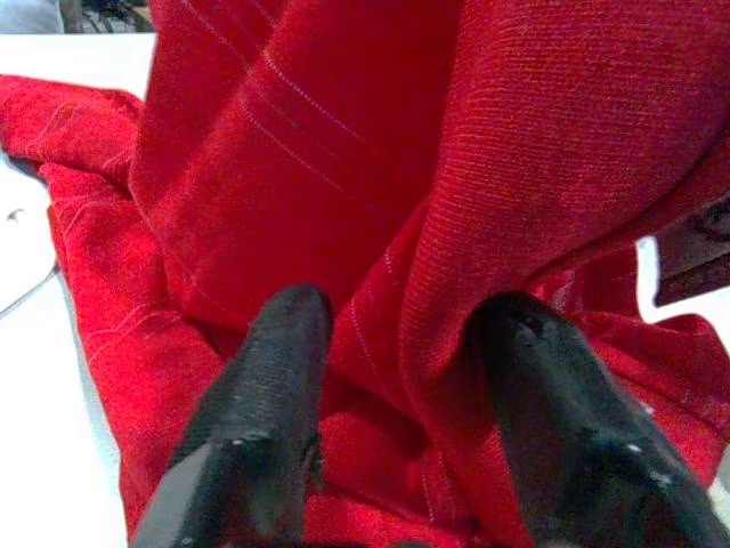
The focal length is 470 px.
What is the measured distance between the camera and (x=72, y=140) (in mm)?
284

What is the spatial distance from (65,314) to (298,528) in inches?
7.73

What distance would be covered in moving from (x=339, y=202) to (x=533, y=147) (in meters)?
0.061

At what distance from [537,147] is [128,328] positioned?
0.177 metres

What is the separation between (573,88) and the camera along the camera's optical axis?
0.206ft

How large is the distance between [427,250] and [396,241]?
22 mm

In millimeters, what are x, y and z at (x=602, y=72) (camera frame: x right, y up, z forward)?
(31, 27, 61)

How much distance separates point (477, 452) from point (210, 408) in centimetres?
6.5

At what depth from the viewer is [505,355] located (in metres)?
0.077

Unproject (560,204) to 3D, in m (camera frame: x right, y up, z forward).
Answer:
(0.028, 0.010, 0.068)

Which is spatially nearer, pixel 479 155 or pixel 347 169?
pixel 479 155

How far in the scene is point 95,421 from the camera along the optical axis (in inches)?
6.85

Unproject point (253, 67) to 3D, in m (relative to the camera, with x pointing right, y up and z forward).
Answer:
(-0.028, 0.050, 0.112)

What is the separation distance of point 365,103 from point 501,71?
4.0 centimetres

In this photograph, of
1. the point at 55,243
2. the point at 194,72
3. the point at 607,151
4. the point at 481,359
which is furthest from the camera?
the point at 55,243

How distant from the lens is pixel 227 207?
5.36 inches

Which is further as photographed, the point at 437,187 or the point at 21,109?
the point at 21,109

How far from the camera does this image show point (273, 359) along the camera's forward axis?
0.224 feet

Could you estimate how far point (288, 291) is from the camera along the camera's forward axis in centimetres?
8.6

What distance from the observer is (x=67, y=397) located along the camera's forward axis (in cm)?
18.0

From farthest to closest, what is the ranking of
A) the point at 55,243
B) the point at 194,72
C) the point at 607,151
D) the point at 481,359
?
the point at 55,243
the point at 194,72
the point at 481,359
the point at 607,151

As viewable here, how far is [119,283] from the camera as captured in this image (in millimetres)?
207
